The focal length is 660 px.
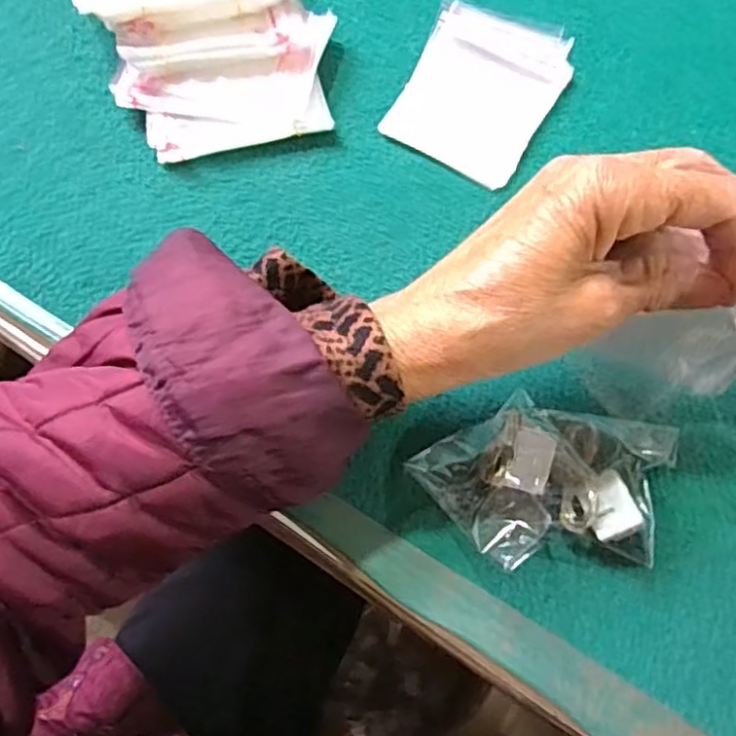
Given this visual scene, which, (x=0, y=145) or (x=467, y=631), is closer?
(x=467, y=631)

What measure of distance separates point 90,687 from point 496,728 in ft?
1.60

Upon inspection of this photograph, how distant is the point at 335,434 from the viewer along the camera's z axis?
246 mm

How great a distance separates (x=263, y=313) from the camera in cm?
24.0

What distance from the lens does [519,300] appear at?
23.1 centimetres

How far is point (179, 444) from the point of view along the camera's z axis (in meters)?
0.23

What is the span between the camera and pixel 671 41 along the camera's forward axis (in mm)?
415

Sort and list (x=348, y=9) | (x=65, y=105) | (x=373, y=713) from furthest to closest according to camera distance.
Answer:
(x=373, y=713), (x=348, y=9), (x=65, y=105)

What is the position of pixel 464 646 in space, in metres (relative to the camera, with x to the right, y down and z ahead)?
(0.041, 0.118, 0.274)

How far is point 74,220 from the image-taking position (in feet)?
1.11

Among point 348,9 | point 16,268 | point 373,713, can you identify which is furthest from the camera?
point 373,713

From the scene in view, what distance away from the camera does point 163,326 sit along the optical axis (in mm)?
238

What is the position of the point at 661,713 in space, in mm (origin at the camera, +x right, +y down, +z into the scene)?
(120, 142, 268)

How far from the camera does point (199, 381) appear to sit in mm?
229

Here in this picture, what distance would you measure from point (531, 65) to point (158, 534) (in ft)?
1.06

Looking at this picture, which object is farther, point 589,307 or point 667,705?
point 667,705

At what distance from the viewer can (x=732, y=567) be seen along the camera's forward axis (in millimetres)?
295

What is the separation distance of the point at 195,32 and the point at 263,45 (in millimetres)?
40

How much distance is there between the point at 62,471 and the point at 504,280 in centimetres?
16.9

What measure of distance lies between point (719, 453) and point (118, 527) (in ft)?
0.87

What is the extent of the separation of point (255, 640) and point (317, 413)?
0.714 ft

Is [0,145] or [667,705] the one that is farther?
[0,145]

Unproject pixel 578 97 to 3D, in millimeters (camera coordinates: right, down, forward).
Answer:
(114, -147, 392)
